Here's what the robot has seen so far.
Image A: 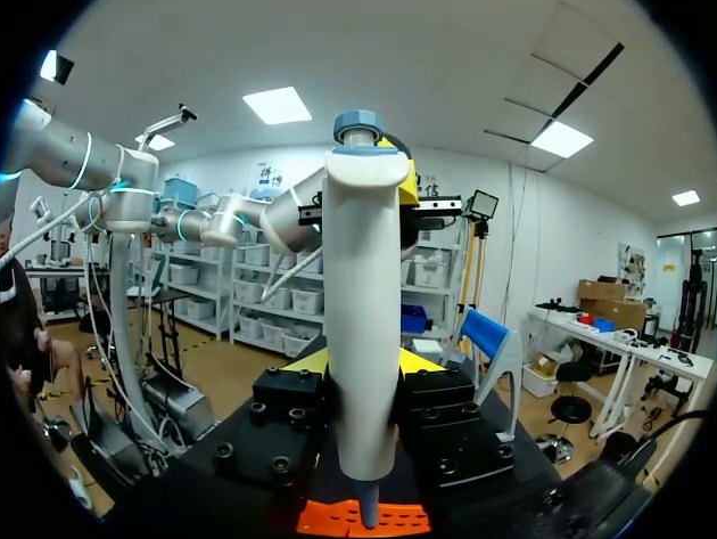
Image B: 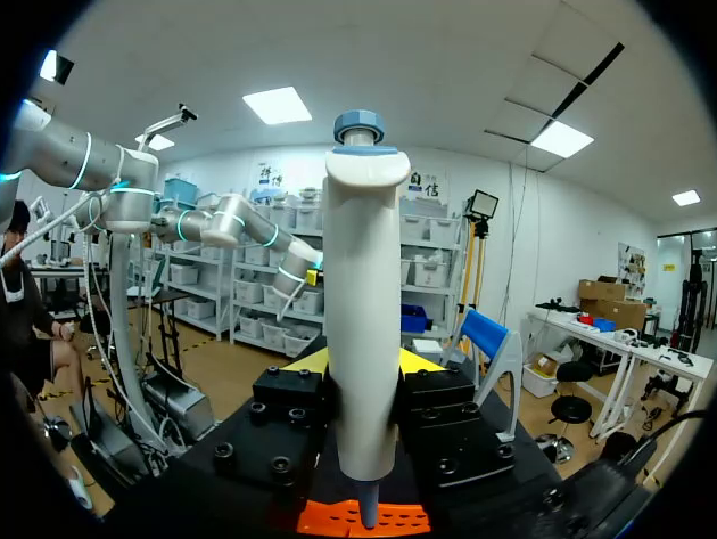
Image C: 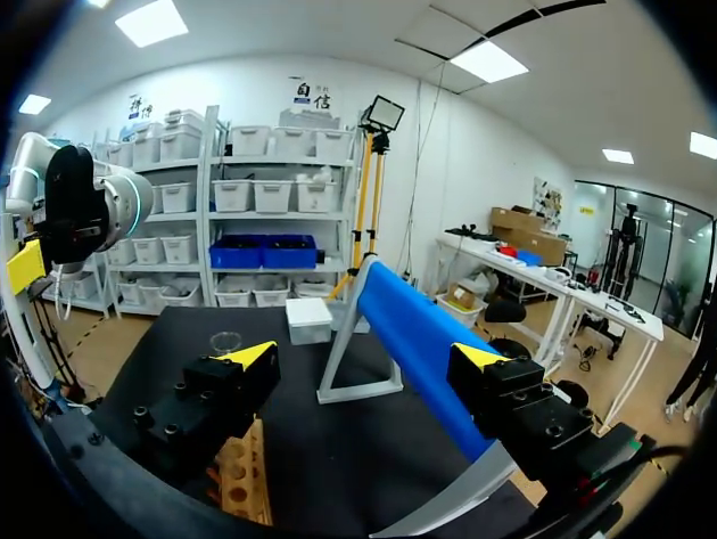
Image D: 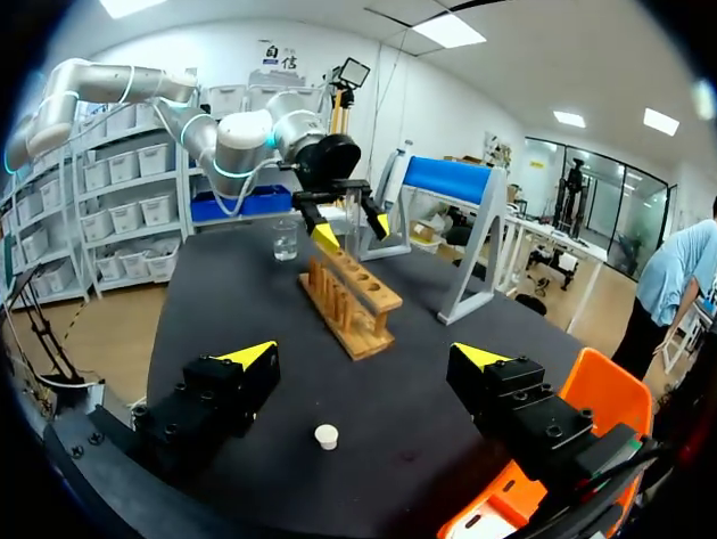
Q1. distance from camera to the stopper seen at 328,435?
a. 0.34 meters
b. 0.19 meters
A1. b. 0.19 meters

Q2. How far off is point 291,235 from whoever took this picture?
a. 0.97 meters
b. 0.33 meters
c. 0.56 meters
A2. c. 0.56 meters

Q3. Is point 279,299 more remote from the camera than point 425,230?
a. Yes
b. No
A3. b. No

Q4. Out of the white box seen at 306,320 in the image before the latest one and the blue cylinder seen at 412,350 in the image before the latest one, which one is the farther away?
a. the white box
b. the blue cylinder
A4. a. the white box

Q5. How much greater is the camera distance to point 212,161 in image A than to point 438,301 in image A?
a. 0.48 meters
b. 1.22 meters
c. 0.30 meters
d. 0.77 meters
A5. a. 0.48 meters

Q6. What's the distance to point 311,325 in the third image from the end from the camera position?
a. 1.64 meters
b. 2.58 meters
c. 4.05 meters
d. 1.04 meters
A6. b. 2.58 meters

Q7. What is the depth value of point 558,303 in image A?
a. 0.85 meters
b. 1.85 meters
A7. b. 1.85 meters

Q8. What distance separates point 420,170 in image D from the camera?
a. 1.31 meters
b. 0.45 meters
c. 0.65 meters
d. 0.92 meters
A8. b. 0.45 meters

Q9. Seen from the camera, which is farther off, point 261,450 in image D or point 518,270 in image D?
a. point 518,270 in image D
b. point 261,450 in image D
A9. a. point 518,270 in image D

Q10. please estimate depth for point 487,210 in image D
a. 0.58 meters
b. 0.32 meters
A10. b. 0.32 meters

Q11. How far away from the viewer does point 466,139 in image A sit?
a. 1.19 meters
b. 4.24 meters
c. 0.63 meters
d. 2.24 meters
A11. d. 2.24 meters

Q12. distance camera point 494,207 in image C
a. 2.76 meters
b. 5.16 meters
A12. a. 2.76 meters

